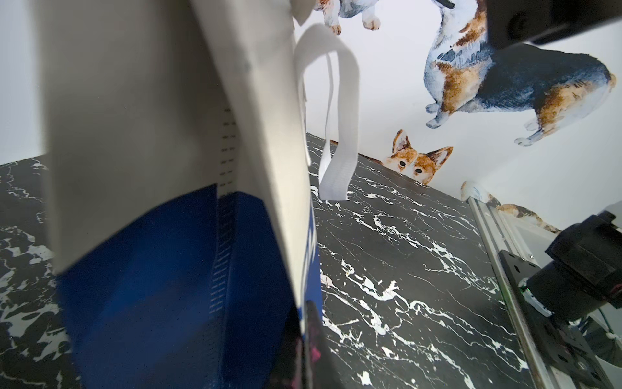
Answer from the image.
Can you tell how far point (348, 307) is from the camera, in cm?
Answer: about 26 cm
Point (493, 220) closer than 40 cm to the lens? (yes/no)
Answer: no
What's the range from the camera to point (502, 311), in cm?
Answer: about 32 cm
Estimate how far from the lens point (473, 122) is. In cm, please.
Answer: about 53 cm
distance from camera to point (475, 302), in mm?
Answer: about 319 mm
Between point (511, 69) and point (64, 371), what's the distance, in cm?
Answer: about 78 cm
